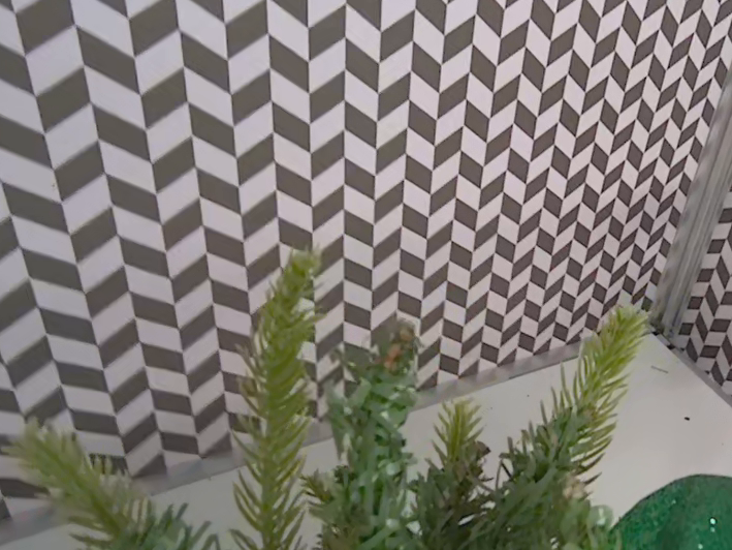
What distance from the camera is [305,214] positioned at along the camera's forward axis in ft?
1.82

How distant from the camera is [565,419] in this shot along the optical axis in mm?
156

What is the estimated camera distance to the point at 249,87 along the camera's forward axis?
0.49 meters

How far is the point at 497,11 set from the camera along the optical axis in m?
0.53

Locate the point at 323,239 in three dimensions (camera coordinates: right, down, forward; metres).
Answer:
(-0.026, -0.022, 0.570)

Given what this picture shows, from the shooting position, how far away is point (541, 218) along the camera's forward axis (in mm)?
653

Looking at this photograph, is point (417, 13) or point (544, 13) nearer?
point (417, 13)

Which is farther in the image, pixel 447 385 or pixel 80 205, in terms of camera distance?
pixel 447 385

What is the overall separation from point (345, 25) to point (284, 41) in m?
0.04

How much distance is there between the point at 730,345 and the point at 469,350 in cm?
32.4

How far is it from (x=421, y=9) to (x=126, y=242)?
239 mm

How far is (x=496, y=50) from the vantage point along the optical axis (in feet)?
1.79

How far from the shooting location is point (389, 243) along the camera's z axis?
599 millimetres

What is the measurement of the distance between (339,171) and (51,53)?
6.80 inches

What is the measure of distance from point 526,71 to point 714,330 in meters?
0.40

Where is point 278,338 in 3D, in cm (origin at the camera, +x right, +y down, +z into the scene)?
(-1.7, 1.4, 16.5)

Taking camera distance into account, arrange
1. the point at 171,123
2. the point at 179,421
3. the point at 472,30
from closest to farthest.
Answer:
the point at 171,123 < the point at 472,30 < the point at 179,421

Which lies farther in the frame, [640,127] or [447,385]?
[447,385]

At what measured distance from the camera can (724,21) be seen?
0.62 metres

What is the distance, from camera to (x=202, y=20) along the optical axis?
0.47 metres

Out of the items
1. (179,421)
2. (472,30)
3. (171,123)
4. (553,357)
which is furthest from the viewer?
(553,357)

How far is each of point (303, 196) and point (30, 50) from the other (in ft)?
0.55

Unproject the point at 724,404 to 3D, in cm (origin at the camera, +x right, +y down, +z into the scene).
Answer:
(40.1, 13.4, 70.7)
